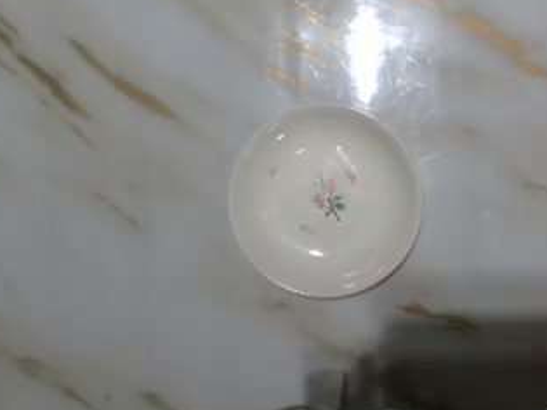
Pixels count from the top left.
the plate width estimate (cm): 10.4
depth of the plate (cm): 42.7
